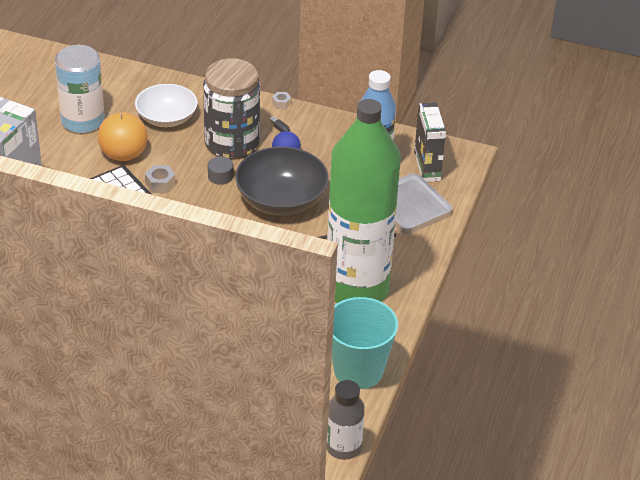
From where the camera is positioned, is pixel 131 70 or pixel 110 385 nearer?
pixel 110 385

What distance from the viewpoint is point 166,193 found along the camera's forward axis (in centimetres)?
228.9

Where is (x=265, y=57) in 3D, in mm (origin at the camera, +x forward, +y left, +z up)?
(3853, 133, 445)

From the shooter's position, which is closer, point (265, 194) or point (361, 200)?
point (361, 200)

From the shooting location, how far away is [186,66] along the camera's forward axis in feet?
12.52

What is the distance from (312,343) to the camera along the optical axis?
1.48 metres

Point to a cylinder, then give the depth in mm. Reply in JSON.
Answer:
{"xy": [220, 170], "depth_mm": 2293}

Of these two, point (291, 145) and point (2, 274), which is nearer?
point (2, 274)

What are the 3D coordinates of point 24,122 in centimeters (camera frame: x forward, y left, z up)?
(216.1, 40.4, 16.1)

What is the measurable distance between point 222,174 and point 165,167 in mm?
84

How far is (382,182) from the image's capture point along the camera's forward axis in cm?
198.2

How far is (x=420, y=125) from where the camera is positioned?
2.31 m

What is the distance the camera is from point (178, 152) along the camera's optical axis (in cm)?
235.8

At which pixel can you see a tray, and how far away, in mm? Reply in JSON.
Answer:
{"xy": [418, 205], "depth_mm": 2283}

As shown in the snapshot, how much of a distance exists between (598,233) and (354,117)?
1143mm

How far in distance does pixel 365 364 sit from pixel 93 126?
652mm

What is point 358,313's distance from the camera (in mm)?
2029

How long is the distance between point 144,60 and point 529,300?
1.17 meters

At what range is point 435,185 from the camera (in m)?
2.32
